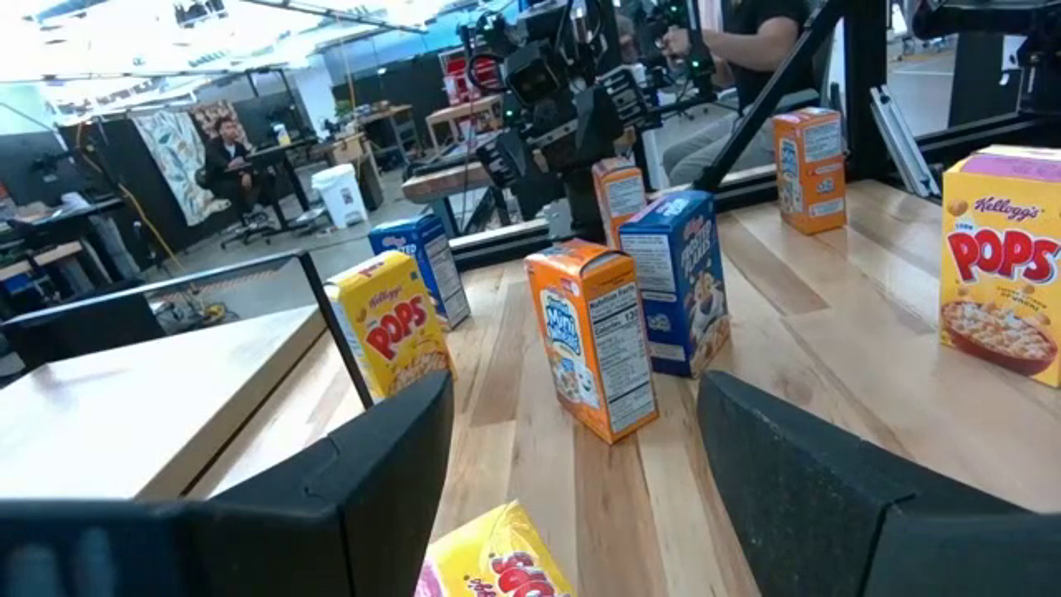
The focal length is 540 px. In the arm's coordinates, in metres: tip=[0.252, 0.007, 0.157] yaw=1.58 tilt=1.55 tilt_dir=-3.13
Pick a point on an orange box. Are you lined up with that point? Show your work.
Orange box: pixel (584, 274)
Spot straight below the gripper: below the picture
Offset right in the picture ≈ 0.008 m
Offset up in the picture ≈ 0.205 m
Picture right, in the arm's axes = (cos(yaw), sin(yaw)) = (cos(1.58), sin(1.58)) = (-0.009, 1.000)
Picture up, in the arm's axes = (-sin(yaw), cos(yaw)) = (-1.000, -0.009)
Move = offset right × picture right + offset up × picture up = 0.008 × (-0.009, 1.000) + 0.205 × (-1.000, -0.009) = (-0.205, 0.006) m
Goal = tip + move = (0.252, 0.007) + (-0.205, 0.006) = (0.047, 0.013) m
Length of the move = √((-0.205)² + 0.006²) = 0.205 m
Lined up (within 0.02 m)? 0.205 ≥ 0.02, so no
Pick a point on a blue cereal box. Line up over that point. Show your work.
Blue cereal box: pixel (668, 237)
Spot straight below the gripper: below the picture
Offset right in the picture ≈ 0.068 m
Offset up in the picture ≈ 0.253 m
Picture right, in the arm's axes = (cos(yaw), sin(yaw)) = (cos(1.58), sin(1.58)) = (-0.009, 1.000)
Picture up, in the arm's axes = (-sin(yaw), cos(yaw)) = (-1.000, -0.009)
Move = offset right × picture right + offset up × picture up = 0.068 × (-0.009, 1.000) + 0.253 × (-1.000, -0.009) = (-0.254, 0.066) m
Goal = tip + move = (0.252, 0.007) + (-0.254, 0.066) = (-0.002, 0.073) m
Length of the move = √((-0.254)² + 0.066²) = 0.262 m
Lined up before the move (within 0.02 m)? 0.262 ≥ 0.02, so no
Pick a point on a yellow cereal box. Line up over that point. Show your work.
Yellow cereal box: pixel (1000, 289)
Spot straight below the gripper: below the picture
Offset right in the picture ≈ 0.243 m
Offset up in the picture ≈ 0.201 m
Picture right, in the arm's axes = (cos(yaw), sin(yaw)) = (cos(1.58), sin(1.58)) = (-0.009, 1.000)
Picture up, in the arm's axes = (-sin(yaw), cos(yaw)) = (-1.000, -0.009)
Move = offset right × picture right + offset up × picture up = 0.243 × (-0.009, 1.000) + 0.201 × (-1.000, -0.009) = (-0.203, 0.241) m
Goal = tip + move = (0.252, 0.007) + (-0.203, 0.241) = (0.049, 0.248) m
Length of the move = √((-0.203)² + 0.241²) = 0.315 m
Lined up before the move (within 0.02 m)? 0.315 ≥ 0.02, so no
